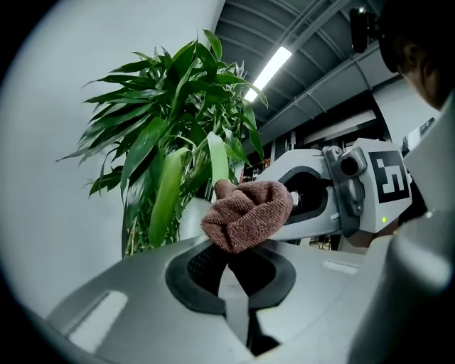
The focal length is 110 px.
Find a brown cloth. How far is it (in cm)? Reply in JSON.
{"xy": [247, 212], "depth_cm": 6.6}
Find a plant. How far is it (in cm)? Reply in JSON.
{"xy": [178, 118], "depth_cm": 28.0}
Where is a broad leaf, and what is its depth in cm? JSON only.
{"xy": [149, 136], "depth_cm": 16.4}
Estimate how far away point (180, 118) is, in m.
0.270
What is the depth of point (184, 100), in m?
0.271
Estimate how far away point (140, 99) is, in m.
0.159
